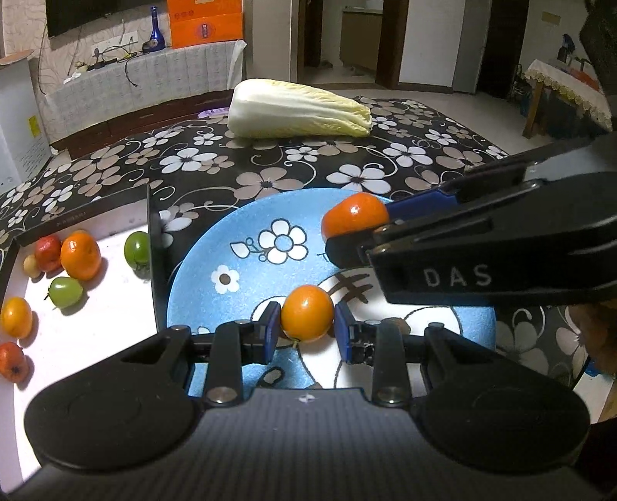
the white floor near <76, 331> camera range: 16.0 centimetres
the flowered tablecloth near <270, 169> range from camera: 32.5 centimetres
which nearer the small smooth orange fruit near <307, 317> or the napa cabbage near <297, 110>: the small smooth orange fruit
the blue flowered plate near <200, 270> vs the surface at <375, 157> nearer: the blue flowered plate near <200, 270>
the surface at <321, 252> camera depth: 22.4 centimetres
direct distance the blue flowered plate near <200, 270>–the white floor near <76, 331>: 11.9 centimetres
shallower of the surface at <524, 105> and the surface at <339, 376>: the surface at <339, 376>
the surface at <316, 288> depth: 15.7 centimetres
